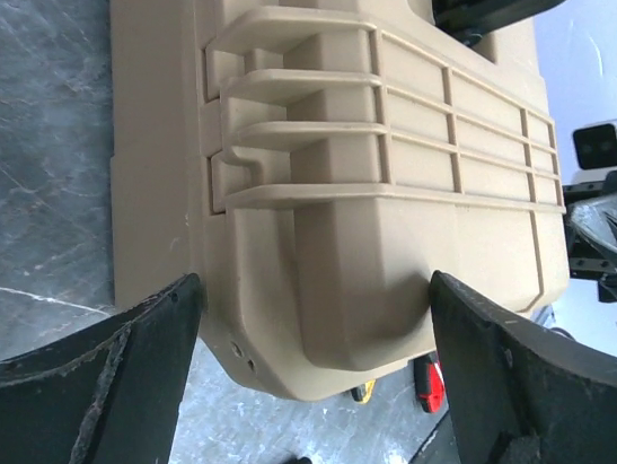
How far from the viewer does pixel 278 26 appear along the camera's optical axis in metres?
0.14

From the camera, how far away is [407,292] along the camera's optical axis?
0.479 feet

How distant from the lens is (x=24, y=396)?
0.06 m

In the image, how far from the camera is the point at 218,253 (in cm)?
14.6

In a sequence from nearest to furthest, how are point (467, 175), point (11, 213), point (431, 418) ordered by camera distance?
point (467, 175)
point (11, 213)
point (431, 418)

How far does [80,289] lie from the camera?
0.910 ft

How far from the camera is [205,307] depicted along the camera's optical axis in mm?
152

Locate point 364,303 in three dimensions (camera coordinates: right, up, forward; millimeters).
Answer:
(18, -22, 138)

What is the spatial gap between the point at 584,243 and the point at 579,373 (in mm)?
362

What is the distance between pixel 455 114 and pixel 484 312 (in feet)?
0.33

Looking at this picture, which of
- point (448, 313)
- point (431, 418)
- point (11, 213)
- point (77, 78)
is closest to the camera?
point (448, 313)

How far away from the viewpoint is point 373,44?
146 millimetres

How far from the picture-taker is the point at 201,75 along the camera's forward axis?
15.4 cm

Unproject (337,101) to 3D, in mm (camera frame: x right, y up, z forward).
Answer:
(10, 42, 143)

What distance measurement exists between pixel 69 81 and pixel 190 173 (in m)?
0.19

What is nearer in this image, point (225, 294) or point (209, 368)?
point (225, 294)

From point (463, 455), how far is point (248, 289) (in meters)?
0.08

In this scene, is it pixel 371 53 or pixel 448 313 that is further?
pixel 371 53

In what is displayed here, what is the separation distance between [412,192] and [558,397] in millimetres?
92

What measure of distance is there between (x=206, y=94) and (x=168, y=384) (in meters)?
0.10

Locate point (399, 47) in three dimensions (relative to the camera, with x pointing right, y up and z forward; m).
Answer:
(0.033, 0.066, 0.157)

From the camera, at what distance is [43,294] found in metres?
0.26

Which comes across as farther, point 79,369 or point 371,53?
point 371,53
